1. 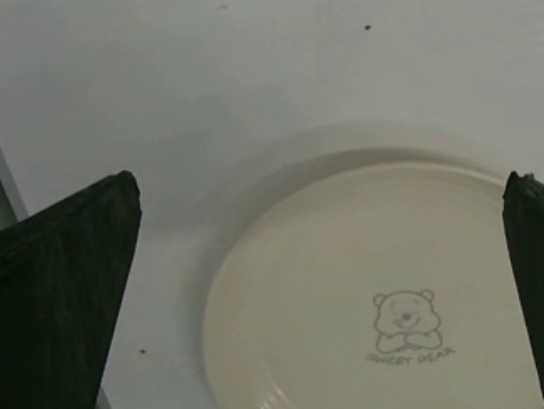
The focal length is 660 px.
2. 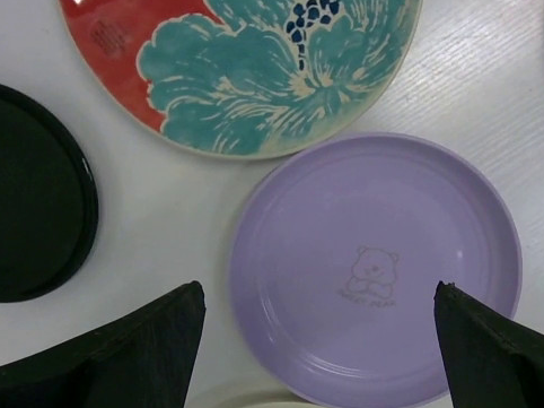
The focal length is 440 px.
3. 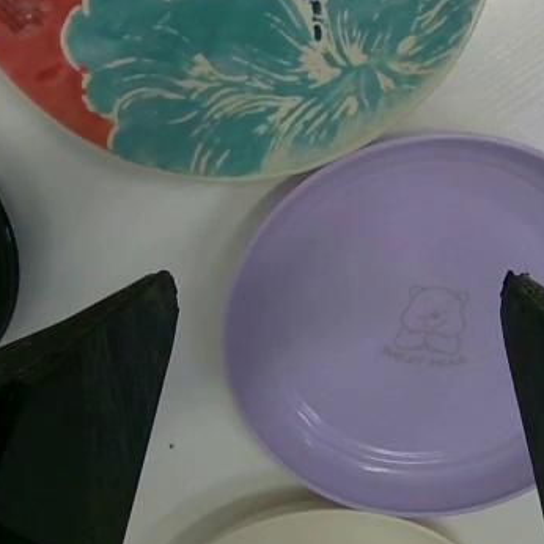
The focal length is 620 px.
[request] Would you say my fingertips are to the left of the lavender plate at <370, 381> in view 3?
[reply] Yes.
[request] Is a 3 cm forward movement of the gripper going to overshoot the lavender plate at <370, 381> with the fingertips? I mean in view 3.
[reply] No.
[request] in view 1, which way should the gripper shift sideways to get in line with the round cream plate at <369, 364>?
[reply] Right.
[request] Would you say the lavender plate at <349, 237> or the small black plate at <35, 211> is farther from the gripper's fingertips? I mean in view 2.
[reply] The small black plate.
